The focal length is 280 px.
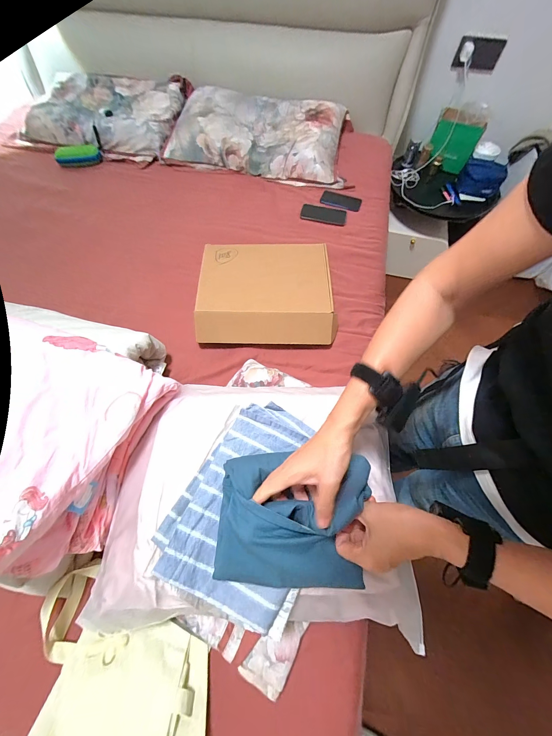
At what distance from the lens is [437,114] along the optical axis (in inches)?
57.19

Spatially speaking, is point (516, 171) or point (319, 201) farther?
point (516, 171)

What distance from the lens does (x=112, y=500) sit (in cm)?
50.7

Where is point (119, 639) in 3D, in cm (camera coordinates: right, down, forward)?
(-26.8, 46.7, 47.8)

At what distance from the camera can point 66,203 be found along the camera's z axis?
1031mm

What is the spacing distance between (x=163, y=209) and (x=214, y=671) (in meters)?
1.291

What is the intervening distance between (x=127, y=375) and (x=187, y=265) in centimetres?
57.9

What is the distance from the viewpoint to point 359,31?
1255 millimetres

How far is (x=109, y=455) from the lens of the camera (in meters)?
0.440

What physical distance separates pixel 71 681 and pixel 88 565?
15.8 cm

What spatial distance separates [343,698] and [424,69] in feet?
6.876

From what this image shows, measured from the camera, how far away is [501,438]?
313 mm

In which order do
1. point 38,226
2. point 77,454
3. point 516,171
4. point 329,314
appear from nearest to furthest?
point 77,454 → point 329,314 → point 38,226 → point 516,171

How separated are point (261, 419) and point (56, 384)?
0.328 metres

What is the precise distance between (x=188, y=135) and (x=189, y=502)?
1.348m

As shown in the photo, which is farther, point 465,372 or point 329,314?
point 329,314

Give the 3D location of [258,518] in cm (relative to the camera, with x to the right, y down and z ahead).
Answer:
(-2.3, 19.7, 36.3)

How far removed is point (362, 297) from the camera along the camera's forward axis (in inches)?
34.29

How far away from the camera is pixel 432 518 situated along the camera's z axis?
313 millimetres

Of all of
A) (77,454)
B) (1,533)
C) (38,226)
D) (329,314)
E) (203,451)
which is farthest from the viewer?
(38,226)

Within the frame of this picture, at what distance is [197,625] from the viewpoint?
472mm

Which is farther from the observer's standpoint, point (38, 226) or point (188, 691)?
point (38, 226)

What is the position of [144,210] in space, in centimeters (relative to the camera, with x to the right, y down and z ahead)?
(-49.7, -59.4, 105.2)
